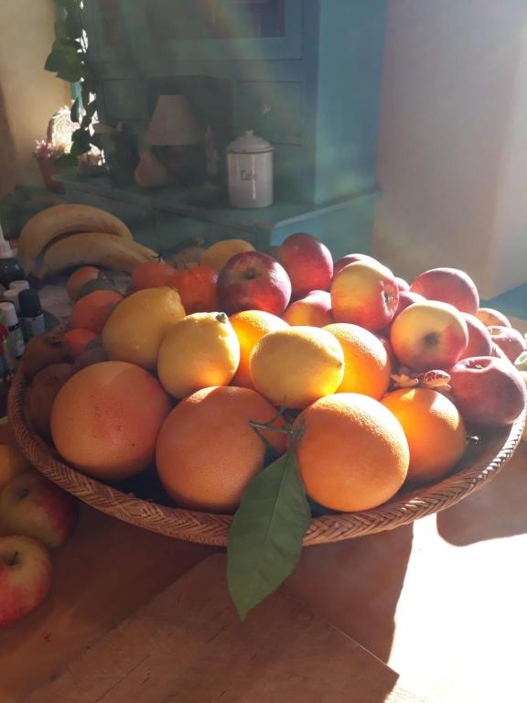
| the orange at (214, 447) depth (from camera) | 22.7 inches |
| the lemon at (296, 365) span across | 2.4 inches |
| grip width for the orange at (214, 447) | 3.9 inches |
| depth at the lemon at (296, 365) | 23.5 inches |
